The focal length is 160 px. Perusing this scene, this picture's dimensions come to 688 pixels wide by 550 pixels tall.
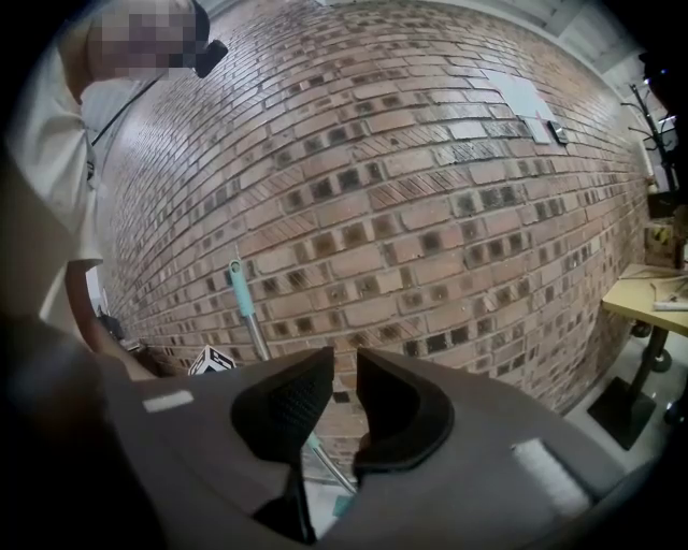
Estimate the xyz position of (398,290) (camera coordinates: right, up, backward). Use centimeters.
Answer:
(11.9, -4.5, -34.4)

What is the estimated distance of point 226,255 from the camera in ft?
1.349

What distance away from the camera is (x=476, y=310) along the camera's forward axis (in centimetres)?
31.8

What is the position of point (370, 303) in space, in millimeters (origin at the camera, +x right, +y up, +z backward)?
(59, -76, -357)

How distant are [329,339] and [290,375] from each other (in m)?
0.342

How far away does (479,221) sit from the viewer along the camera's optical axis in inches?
11.63

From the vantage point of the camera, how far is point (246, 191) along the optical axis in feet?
1.244

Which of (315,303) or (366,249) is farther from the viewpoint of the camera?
(315,303)

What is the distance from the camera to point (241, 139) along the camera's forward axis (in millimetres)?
365

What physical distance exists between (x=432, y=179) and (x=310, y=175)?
0.278 meters

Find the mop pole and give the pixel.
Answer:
(245, 312)

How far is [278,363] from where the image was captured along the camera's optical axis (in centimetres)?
7.5

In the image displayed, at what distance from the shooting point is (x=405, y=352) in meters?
0.357

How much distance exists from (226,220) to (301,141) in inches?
11.91

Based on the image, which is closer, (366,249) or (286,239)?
(366,249)

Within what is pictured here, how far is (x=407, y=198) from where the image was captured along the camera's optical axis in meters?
0.318

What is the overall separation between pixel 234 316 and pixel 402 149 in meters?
0.633
